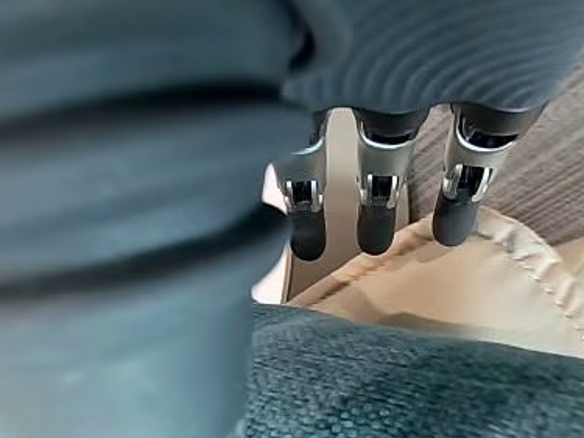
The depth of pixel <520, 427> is 83 millimeters.
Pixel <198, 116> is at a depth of 55 millimeters.
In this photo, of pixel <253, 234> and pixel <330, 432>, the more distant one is pixel <330, 432>.
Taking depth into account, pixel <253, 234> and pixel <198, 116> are 17 millimeters apart.
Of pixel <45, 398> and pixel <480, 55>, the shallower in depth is pixel <45, 398>.
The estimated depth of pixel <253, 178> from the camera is 63 millimeters.
